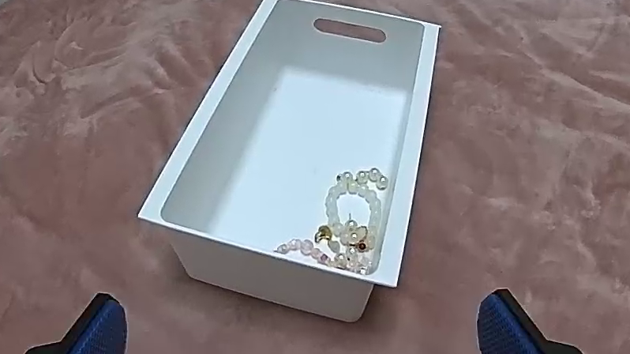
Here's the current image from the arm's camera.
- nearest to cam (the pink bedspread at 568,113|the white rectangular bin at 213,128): white rectangular bin
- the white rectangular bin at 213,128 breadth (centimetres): 18.5
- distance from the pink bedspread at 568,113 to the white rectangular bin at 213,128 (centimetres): 39.3
